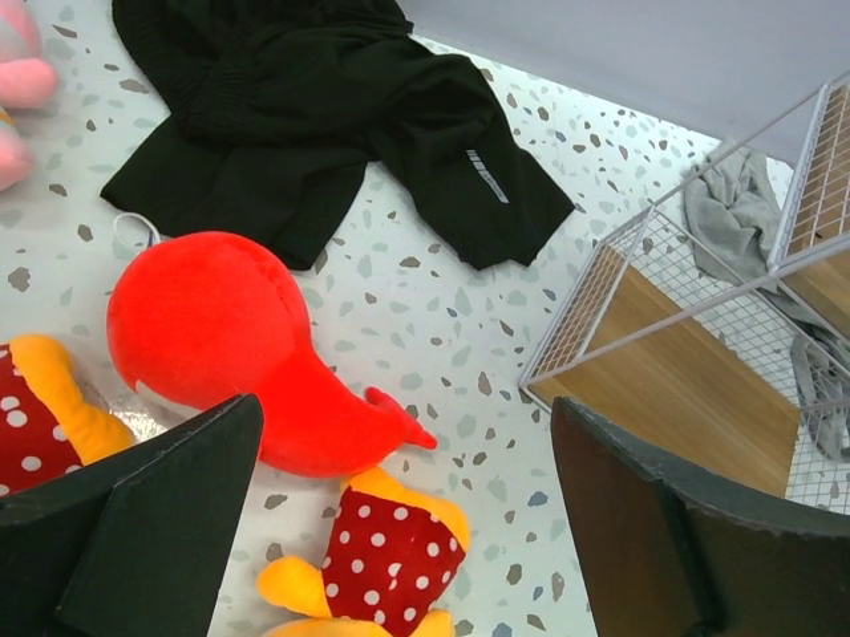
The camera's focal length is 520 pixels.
<question>What's the horizontal offset of the red fish-like toy seen at [207, 321] from the tool tip in this view (m)? Answer in JSON. Count right as positive.</question>
<answer>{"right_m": -0.115}</answer>
<question>Lateral shift needed to align the end effector with the pink stuffed toy seen at [28, 78] (m)? Answer in JSON. Use signs: + is right.</question>
<answer>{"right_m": -0.258}</answer>
<question>Distance the end effector must still advance to draw even with the red fish-like toy seen at [207, 321] (m)? Answer in JSON.</question>
<answer>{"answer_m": 0.109}</answer>
<question>The pink stuffed toy seen at [28, 78] — how far ahead of the fingertips along the approach axis (m)? Answer in JSON.</question>
<answer>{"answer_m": 0.267}</answer>
